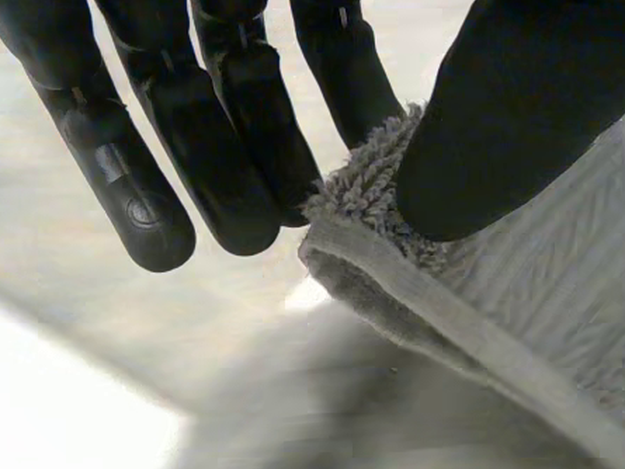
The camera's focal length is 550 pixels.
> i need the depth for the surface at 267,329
56.9 centimeters.
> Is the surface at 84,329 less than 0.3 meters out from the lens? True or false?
False.
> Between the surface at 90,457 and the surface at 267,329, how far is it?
20.5 centimeters.
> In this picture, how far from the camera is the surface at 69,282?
52.3 centimeters.
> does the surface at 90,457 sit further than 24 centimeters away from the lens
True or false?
True.
